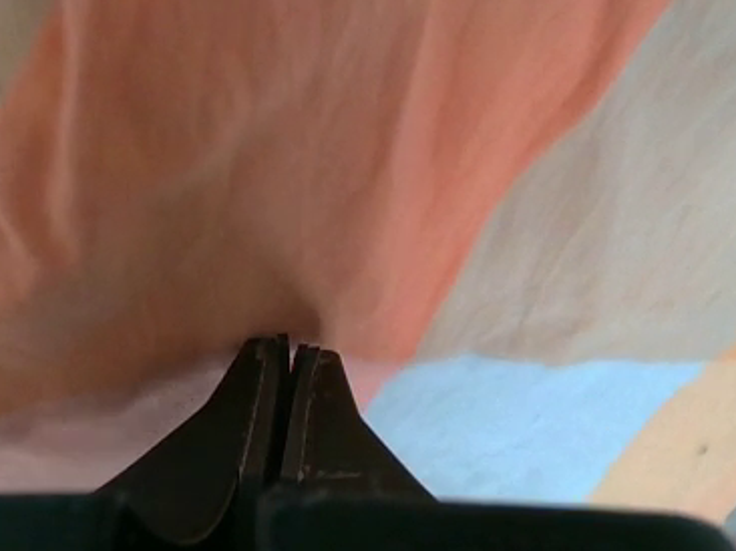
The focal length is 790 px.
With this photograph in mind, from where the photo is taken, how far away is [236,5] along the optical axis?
99 mm

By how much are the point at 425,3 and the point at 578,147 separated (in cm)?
4.8

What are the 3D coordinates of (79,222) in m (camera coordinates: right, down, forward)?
(-0.041, -0.008, 0.109)

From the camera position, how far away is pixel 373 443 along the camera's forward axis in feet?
0.319

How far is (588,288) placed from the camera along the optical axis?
0.175 metres

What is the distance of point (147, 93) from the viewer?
0.101m

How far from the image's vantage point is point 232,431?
99 millimetres

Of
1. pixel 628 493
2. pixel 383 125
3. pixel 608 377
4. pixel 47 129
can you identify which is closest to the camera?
pixel 47 129

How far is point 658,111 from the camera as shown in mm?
147

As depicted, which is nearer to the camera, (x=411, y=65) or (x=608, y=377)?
(x=411, y=65)

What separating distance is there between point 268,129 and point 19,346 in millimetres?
52

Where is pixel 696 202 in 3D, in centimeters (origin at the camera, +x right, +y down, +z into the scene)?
(6.9, -1.5, 17.0)

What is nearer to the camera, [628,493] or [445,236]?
[445,236]

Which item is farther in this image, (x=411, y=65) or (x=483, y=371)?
(x=483, y=371)

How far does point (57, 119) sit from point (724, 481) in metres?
0.294

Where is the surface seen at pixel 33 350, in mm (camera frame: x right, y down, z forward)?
(-53, 12, 122)

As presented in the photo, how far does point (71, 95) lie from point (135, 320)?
0.043 meters

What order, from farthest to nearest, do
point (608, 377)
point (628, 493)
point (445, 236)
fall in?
point (628, 493)
point (608, 377)
point (445, 236)

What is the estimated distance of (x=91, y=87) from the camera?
3.85 inches

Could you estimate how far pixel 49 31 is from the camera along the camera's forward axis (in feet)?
0.301

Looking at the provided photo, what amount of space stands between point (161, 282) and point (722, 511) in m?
0.296

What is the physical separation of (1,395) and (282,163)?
0.061 m

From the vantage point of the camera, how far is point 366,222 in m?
0.131
